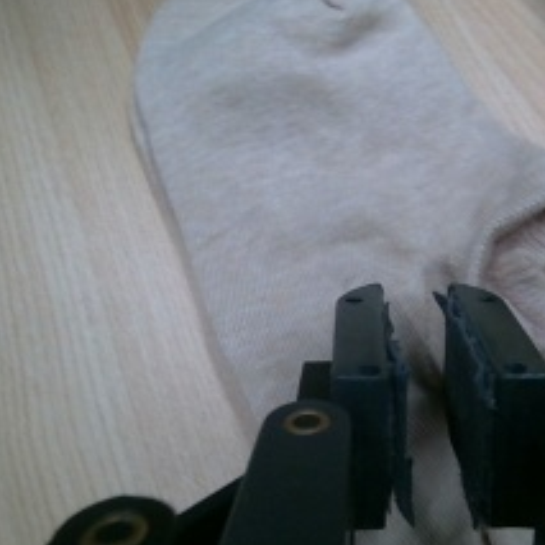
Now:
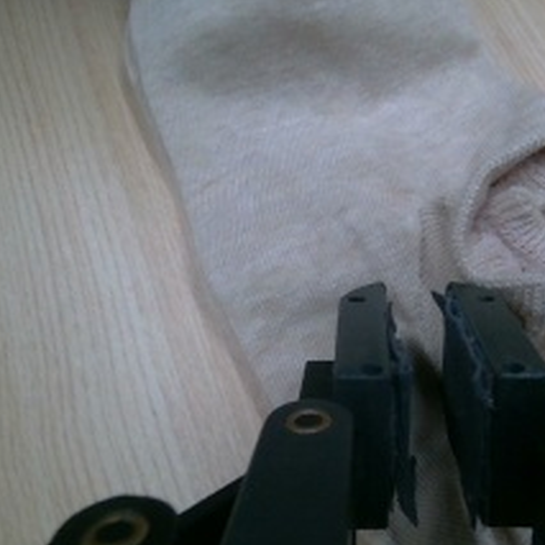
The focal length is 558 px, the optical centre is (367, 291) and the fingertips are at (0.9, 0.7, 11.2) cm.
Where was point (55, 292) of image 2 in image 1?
[10, 307]
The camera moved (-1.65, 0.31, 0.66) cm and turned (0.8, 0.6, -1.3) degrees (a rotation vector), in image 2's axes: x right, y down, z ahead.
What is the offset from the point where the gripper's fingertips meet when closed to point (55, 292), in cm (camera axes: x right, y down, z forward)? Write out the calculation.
Match in image 1: (10, 307)
Lens distortion: small
With the camera's turn undone = (10, 307) rotated by (-0.8, -0.6, 1.3) degrees = (1, 307)
Shift in x = 1 - 55 = -54 px
Pixels from centre = 1 - 367 = -366 px
Depth = (focal length * move right - pixels from centre * move ahead) / shift = (558 * (-1.65) - (-366) * 0.66) / (-54) = (-920.7 - (-241.56)) / (-54) = -679.14 / (-54) = 12.6 cm
Right of the camera = (x - centre x) * depth / focal length = (55 - 367) * 12.6 / 558 = -7.0 cm
Down from the camera = (y - centre y) * depth / focal length = (292 - 291) * 12.6 / 558 = 0.0 cm
Offset = (right, down, depth) - fingertips = (-7.0, 0.0, 12.6) - (0.9, 0.7, 11.2) = (-7.9, -0.7, 1.4) cm
Between the fingers? no
